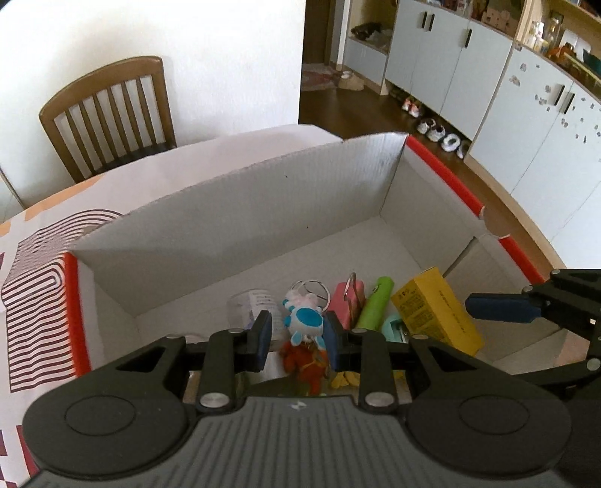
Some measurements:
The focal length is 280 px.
1. Is the point at <188, 167> or is the point at <315, 207> the farther one from the camera?
The point at <188, 167>.
2. In this picture, how far from the camera is the point at <460, 154>? Measure in mm. No need to be exact.
1662 millimetres.
3. Which of the two, the point at <532, 327> or the point at <212, 54>, is further from the camera?
The point at <212, 54>.
4. Tell me the distance between the point at <468, 48> and the point at <212, 54>. Measure in mm. No need to be exact.
1534 millimetres.
5. The point at <188, 167> from the point at <460, 154>, distance? Measure in mm. No need to be exact.
1935 millimetres.
